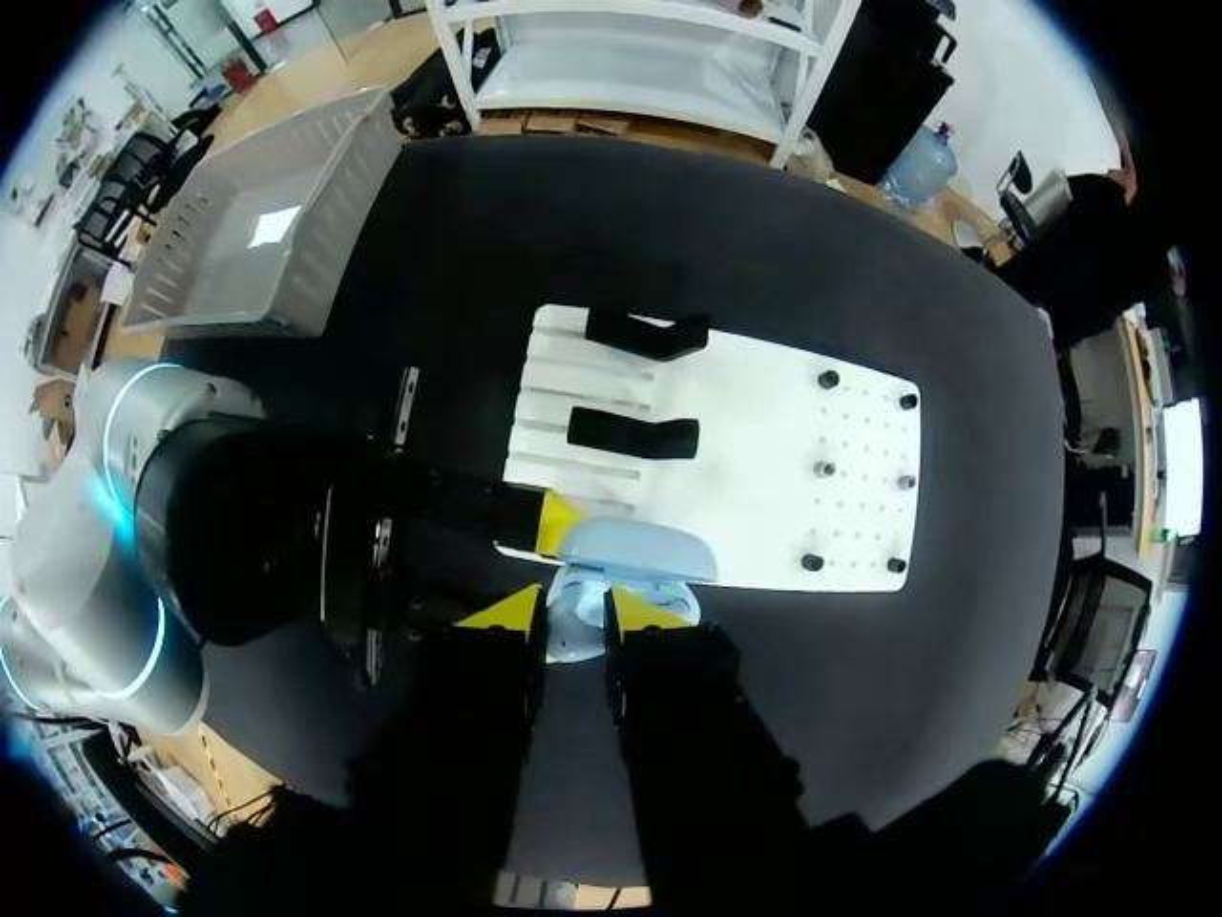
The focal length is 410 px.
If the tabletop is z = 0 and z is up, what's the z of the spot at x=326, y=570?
115 millimeters.
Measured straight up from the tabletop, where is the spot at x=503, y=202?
0 millimeters.
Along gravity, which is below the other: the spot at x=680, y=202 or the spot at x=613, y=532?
The spot at x=680, y=202.
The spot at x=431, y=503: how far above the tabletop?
108 millimeters.
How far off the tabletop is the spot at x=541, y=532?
112 millimeters.
